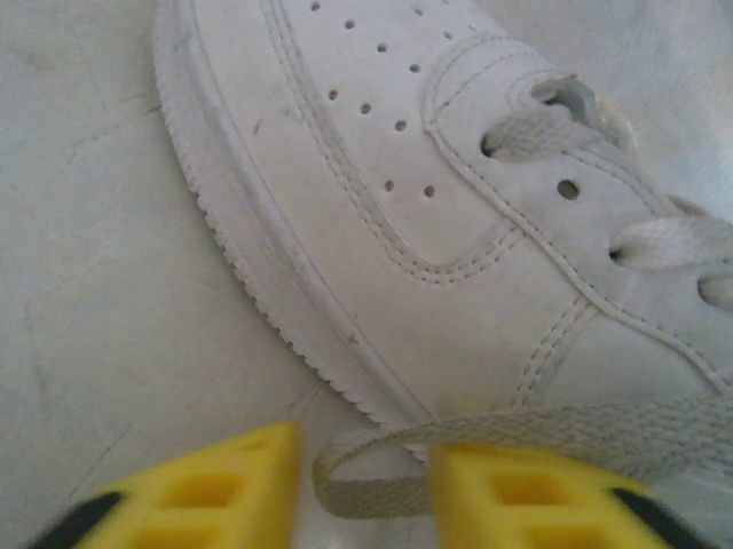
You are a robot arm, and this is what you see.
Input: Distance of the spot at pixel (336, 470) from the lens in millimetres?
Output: 117 mm or so.
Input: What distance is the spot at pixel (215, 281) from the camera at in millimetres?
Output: Close to 112 mm.
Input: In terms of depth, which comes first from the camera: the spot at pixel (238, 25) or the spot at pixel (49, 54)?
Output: Going with the spot at pixel (238, 25).
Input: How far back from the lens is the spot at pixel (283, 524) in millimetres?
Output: Maybe 86 mm.
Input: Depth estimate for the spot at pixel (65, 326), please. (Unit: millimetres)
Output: Maybe 93 mm.
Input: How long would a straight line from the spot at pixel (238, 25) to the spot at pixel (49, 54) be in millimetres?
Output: Around 54 mm.
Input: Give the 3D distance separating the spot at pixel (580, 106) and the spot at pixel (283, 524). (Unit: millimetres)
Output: About 101 mm.
